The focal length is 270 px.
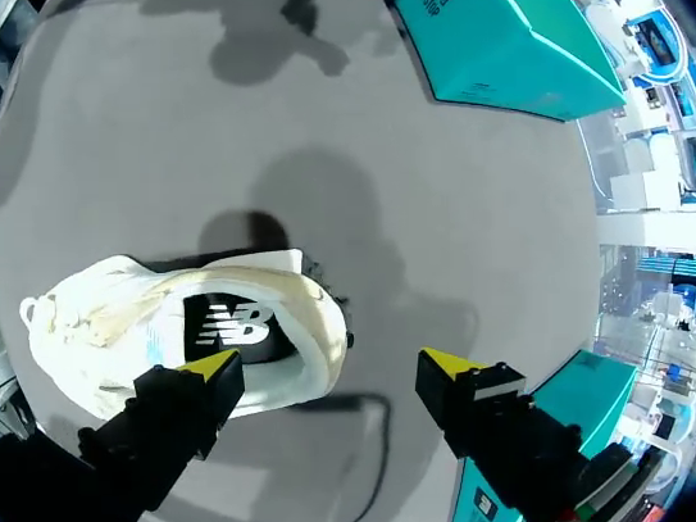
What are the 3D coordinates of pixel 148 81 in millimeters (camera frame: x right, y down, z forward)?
(-189, -173, 164)

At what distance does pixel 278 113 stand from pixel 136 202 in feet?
0.476

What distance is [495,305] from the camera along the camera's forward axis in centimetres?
27.1

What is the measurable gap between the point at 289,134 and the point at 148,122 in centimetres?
13.5

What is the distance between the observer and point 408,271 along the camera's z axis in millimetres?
240

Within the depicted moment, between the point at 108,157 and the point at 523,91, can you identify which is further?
the point at 523,91

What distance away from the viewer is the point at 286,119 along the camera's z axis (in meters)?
0.204

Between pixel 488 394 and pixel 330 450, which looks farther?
pixel 330 450

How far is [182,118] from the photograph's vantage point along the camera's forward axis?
0.180 metres

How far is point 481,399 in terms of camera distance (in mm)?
64

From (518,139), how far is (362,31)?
227 mm

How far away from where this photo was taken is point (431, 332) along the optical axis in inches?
9.88

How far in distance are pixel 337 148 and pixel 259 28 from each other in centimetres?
16.0

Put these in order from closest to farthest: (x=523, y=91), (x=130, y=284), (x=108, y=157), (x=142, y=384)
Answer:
(x=142, y=384) → (x=130, y=284) → (x=108, y=157) → (x=523, y=91)

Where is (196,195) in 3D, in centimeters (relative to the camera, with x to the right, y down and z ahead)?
(-12.1, -5.3, 19.0)

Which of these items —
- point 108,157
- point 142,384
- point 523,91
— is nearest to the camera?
point 142,384

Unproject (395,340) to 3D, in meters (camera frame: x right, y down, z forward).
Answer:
(0.044, 0.073, 0.241)

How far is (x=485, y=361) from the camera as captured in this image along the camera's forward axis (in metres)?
0.274

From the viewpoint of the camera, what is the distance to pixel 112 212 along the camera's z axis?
0.169m

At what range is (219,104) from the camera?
18.8cm

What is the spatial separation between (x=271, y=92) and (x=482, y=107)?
23.5 cm

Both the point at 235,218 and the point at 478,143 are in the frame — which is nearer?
the point at 235,218

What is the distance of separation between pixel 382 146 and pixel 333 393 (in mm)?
228
